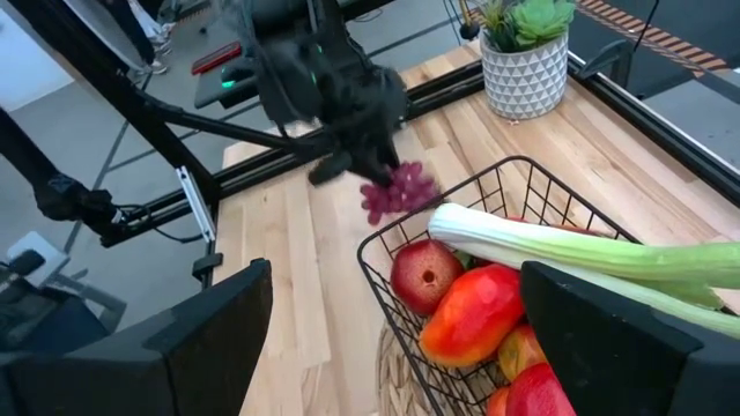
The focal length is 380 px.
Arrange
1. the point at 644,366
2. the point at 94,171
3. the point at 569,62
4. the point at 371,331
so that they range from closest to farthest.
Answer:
the point at 644,366
the point at 371,331
the point at 569,62
the point at 94,171

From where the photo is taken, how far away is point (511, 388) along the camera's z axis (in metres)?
0.277

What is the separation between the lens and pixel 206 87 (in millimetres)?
1040

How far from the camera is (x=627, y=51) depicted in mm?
642

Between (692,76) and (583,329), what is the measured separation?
89.12 inches

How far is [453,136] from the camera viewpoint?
0.681 meters

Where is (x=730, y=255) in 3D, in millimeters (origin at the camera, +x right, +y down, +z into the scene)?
(189, 24, 194)

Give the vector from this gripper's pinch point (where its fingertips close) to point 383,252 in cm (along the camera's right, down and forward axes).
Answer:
(1.3, 4.6, 46.3)

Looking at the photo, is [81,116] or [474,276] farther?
[81,116]

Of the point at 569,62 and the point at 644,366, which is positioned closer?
the point at 644,366

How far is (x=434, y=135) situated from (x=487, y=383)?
17.40 inches

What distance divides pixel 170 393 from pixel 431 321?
31.8cm

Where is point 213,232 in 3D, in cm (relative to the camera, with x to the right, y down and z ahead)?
(-30.1, 4.4, 72.7)

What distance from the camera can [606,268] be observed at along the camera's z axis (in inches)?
9.91

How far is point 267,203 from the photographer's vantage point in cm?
74.1

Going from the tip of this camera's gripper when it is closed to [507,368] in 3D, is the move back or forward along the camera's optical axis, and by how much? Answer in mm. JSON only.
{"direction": "forward", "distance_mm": 218}

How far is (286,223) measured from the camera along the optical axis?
0.687 meters

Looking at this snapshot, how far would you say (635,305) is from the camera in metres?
0.075

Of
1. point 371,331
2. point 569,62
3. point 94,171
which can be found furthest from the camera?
point 94,171

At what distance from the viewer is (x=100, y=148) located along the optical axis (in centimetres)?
338.0

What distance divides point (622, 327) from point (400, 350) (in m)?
0.420

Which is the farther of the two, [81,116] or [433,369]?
[81,116]

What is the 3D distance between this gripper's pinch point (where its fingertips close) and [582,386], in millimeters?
50

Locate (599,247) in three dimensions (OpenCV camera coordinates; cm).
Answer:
(16.0, 2.6, 25.7)

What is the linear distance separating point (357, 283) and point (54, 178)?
629 mm

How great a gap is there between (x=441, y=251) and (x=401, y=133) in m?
0.396

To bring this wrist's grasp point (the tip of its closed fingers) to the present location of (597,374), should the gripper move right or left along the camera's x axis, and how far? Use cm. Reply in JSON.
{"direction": "right", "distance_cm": 3.7}
